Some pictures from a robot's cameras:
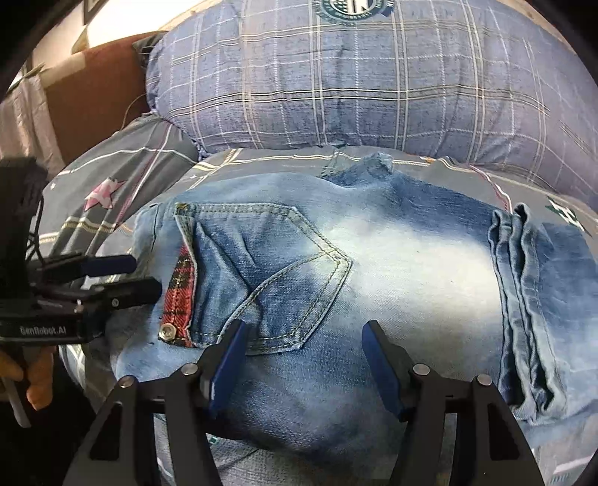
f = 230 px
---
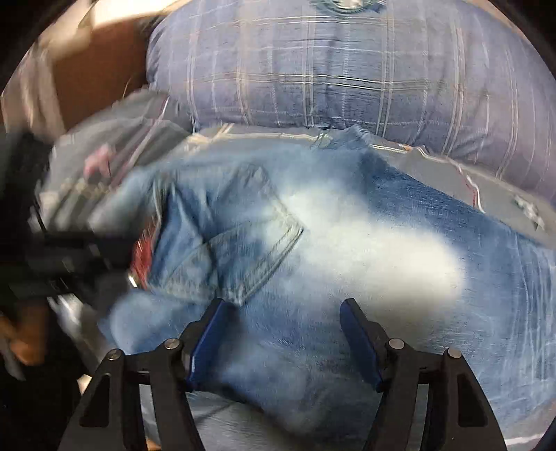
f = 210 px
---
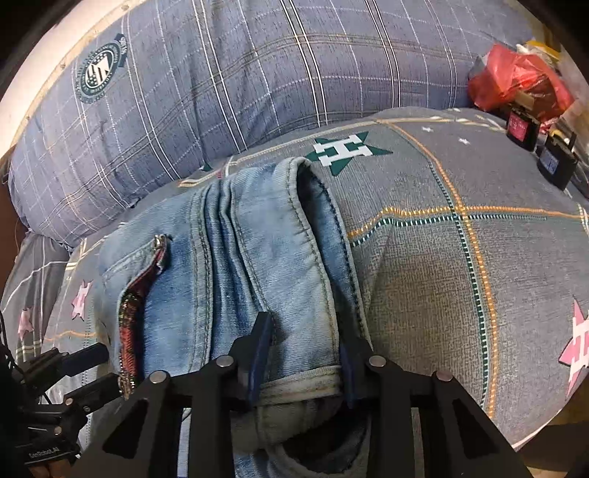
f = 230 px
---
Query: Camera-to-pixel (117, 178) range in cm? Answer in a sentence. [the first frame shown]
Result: Looking through the camera, pixel (117, 178) is about 30.6cm away.
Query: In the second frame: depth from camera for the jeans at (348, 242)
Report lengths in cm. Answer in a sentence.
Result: Seen from the camera, the jeans at (348, 242) lie at a depth of 14.2cm.
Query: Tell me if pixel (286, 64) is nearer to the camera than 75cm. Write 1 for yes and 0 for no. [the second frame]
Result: 1
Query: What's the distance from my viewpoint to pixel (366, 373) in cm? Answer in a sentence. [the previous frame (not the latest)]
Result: Pixel (366, 373) has a depth from the camera of 6.9cm.
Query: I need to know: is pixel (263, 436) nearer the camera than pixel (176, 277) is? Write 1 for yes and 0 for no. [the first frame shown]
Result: 1
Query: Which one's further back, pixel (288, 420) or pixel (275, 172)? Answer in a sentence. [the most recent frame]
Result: Of pixel (288, 420) and pixel (275, 172), the more remote from the camera is pixel (275, 172).
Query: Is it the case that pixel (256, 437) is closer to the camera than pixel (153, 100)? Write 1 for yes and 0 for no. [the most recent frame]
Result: 1
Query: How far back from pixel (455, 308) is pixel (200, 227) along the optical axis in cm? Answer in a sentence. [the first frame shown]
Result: The depth of pixel (200, 227) minus the depth of pixel (455, 308) comes out to 3.9cm.
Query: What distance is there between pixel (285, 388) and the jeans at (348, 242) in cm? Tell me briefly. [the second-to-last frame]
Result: Straight-line distance, pixel (285, 388) to the jeans at (348, 242): 10.0cm.
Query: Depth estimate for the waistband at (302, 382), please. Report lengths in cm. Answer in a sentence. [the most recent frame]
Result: The range from the camera to the waistband at (302, 382) is 8.5cm.
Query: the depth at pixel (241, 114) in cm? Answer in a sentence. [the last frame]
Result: The camera is separated from pixel (241, 114) by 33.3cm.
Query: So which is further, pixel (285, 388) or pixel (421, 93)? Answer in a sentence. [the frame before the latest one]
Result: Between pixel (285, 388) and pixel (421, 93), the greater distance from the camera belongs to pixel (421, 93).
